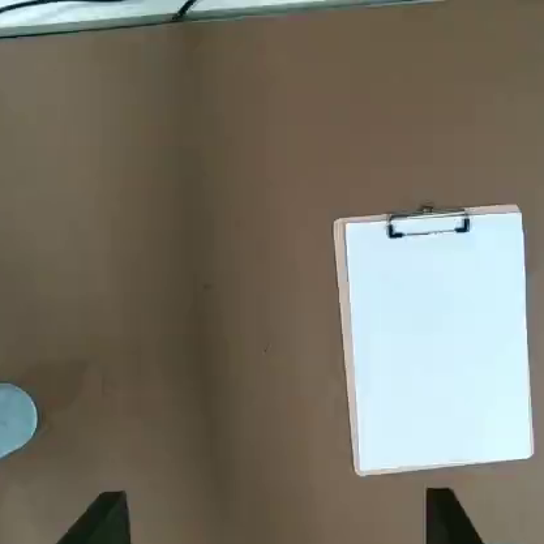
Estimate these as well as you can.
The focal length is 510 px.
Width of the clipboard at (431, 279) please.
roughly 221 mm

